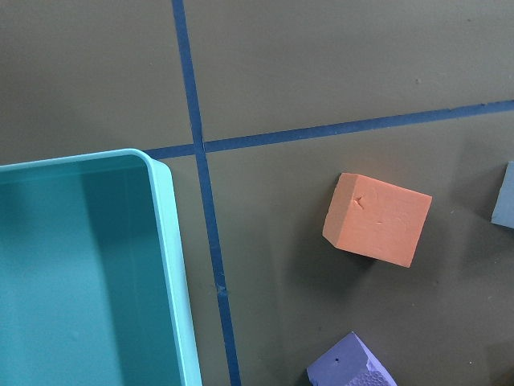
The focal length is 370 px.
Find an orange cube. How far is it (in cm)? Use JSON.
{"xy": [375, 217], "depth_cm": 29.3}
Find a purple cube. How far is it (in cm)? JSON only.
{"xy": [348, 365], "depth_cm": 32.7}
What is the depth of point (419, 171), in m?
0.352
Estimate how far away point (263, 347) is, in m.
0.363
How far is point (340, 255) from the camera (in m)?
0.357
